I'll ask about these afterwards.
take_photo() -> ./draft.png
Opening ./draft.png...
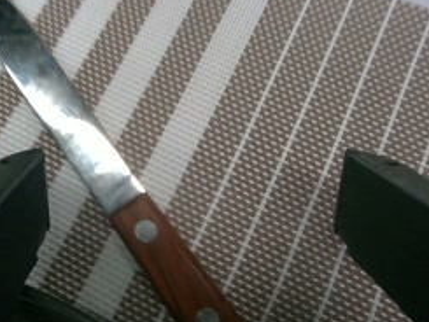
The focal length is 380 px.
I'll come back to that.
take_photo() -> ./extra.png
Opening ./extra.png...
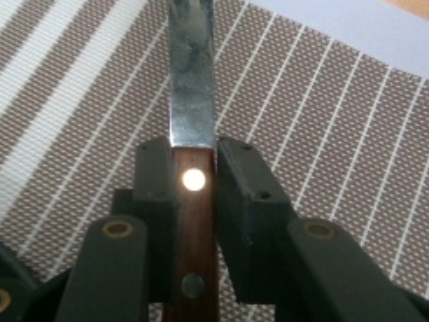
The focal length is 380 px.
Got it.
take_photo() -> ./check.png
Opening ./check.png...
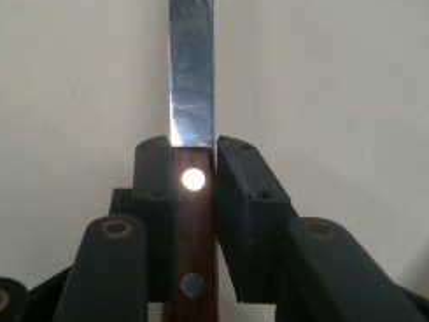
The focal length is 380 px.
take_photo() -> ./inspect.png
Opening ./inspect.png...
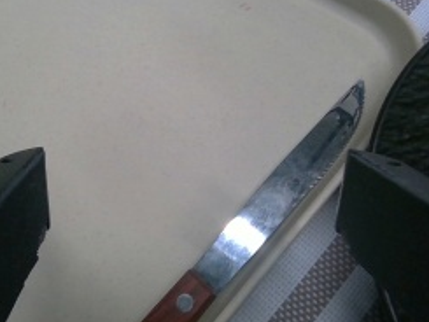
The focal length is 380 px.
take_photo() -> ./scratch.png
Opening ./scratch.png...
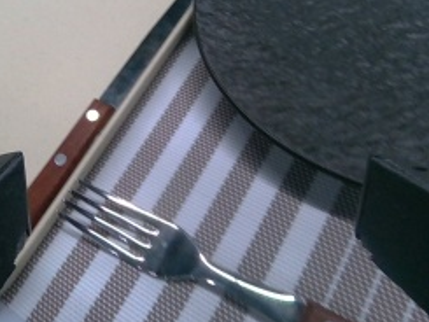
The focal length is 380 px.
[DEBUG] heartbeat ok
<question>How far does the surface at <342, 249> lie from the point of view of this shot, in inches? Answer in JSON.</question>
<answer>{"estimate_in": 6.5}</answer>
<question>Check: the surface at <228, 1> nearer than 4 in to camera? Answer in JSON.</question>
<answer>{"estimate": false}</answer>
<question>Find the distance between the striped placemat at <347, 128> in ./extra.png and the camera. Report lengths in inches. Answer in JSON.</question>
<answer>{"estimate_in": 6.0}</answer>
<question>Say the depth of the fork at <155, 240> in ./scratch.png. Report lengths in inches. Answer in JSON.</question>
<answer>{"estimate_in": 6.6}</answer>
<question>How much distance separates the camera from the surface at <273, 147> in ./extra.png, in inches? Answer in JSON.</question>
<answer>{"estimate_in": 5.7}</answer>
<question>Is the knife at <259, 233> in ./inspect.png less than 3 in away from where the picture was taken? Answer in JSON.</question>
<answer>{"estimate": false}</answer>
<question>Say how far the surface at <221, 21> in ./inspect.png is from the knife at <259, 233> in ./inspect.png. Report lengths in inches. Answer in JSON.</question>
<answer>{"estimate_in": 4.1}</answer>
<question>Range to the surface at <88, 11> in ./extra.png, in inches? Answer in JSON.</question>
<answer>{"estimate_in": 5.8}</answer>
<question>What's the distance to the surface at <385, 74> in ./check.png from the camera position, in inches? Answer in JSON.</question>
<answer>{"estimate_in": 5.9}</answer>
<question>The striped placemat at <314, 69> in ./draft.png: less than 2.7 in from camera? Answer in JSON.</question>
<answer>{"estimate": false}</answer>
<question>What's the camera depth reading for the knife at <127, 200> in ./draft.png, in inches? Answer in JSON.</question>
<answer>{"estimate_in": 4.0}</answer>
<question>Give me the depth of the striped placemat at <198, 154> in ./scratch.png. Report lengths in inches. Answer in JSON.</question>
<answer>{"estimate_in": 7.3}</answer>
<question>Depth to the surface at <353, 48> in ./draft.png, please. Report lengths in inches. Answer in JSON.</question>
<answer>{"estimate_in": 4.9}</answer>
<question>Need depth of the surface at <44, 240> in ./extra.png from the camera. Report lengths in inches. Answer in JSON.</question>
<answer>{"estimate_in": 4.7}</answer>
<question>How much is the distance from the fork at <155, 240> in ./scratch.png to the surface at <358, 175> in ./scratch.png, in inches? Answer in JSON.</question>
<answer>{"estimate_in": 3.4}</answer>
